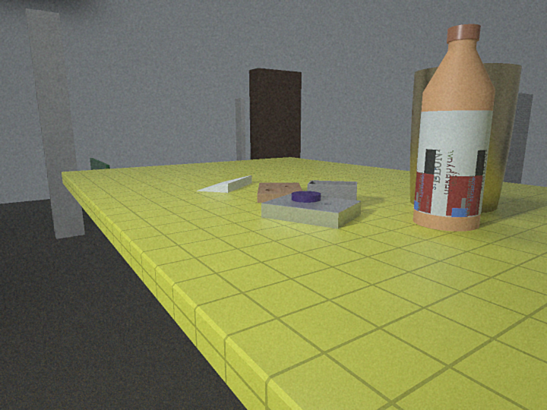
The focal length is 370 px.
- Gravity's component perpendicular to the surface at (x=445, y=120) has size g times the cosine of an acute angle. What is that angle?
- about 90°
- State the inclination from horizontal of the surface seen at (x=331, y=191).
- about 90°
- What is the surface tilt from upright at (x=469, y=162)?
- about 0°
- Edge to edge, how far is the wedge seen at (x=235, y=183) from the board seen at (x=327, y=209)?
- about 6 inches
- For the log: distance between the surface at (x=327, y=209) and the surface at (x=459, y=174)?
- about 5 inches
